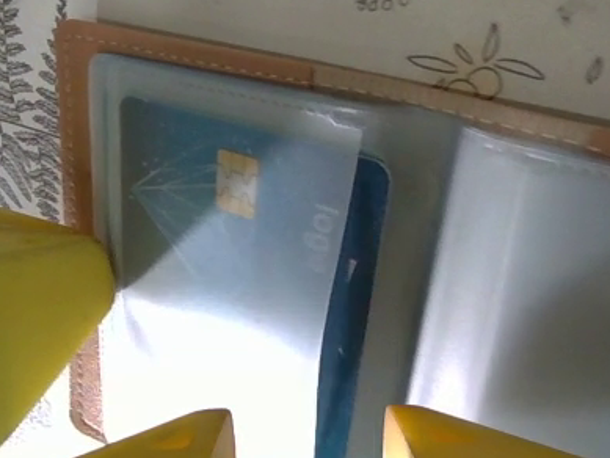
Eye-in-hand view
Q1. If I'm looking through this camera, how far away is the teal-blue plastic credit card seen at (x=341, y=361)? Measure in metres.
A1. 0.111 m, roughly.

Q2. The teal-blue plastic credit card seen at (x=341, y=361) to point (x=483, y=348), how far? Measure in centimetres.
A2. roughly 2.6 cm

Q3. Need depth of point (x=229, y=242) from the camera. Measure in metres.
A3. Roughly 0.115 m from the viewpoint.

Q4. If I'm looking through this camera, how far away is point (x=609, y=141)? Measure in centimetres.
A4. Approximately 8.3 cm.

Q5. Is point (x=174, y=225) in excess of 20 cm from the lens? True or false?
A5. False.

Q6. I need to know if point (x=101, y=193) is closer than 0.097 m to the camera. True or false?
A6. False.

